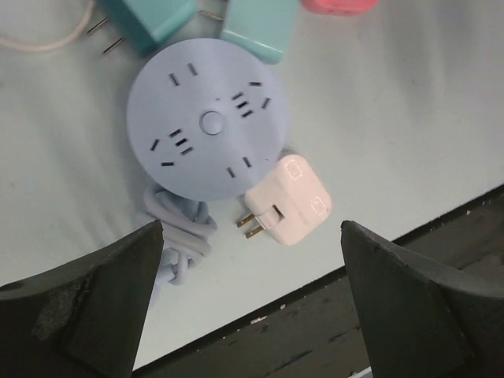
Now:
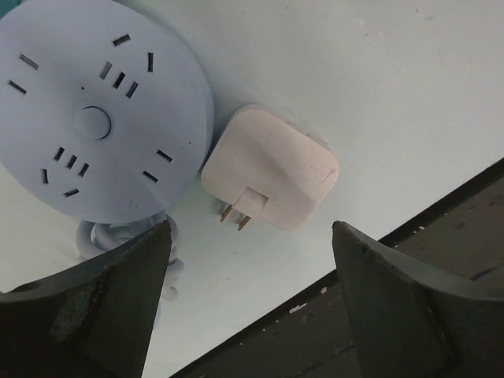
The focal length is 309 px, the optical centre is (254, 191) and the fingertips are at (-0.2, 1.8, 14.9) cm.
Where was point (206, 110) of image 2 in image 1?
[282, 145]
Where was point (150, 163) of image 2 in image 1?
[235, 163]
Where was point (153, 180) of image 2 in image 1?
[231, 176]
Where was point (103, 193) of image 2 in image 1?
[191, 172]
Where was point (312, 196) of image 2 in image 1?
[311, 223]
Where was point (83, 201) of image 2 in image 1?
[172, 172]
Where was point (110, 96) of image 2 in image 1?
[231, 111]
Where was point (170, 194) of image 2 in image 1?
[237, 190]
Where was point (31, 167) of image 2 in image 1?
[150, 135]
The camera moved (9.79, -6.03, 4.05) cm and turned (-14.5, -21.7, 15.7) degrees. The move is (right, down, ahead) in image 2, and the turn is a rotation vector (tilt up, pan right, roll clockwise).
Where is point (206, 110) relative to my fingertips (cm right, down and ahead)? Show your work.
Match in image 1: (282, 145)
Lens distortion: small
Without the rotation = (282, 145) rotated by (14.5, 21.7, -15.7) degrees = (388, 24)
Shift in x = 388 - 206 = 182 px
Pixels from centre = 388 - 254 = 134 px
Depth = (focal length * move right - pixels from centre * move ahead) / shift = (309 * 9.79 - 134 * 4.05) / 182 = (3025.11 - 542.7) / 182 = 2482.41 / 182 = 13.6 cm
Right of the camera = (x - centre x) * depth / focal length = (206 - 254) * 13.6 / 309 = -2.1 cm
Down from the camera = (y - centre y) * depth / focal length = (110 - 191) * 13.6 / 309 = -3.6 cm
From the fingertips = (right, down, depth) - fingertips = (-2.1, -3.6, 13.6) - (-0.2, 1.8, 14.9) = (-1.9, -5.4, -1.3) cm
Between the fingers? no
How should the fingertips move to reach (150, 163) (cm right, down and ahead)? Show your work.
Match in image 1: (235, 163)
Lens distortion: small
Without the rotation = (235, 163) rotated by (14.5, 21.7, -15.7) degrees = (337, 67)
Shift in x = 337 - 150 = 187 px
Pixels from centre = 337 - 254 = 83 px
Depth = (focal length * move right - pixels from centre * move ahead) / shift = (309 * 9.79 - 83 * 4.05) / 187 = (3025.11 - 336.15) / 187 = 2688.96 / 187 = 14.4 cm
Right of the camera = (x - centre x) * depth / focal length = (150 - 254) * 14.4 / 309 = -4.8 cm
Down from the camera = (y - centre y) * depth / focal length = (163 - 191) * 14.4 / 309 = -1.3 cm
From the fingertips = (right, down, depth) - fingertips = (-4.8, -1.3, 14.4) - (-0.2, 1.8, 14.9) = (-4.6, -3.1, -0.5) cm
Between the fingers? no
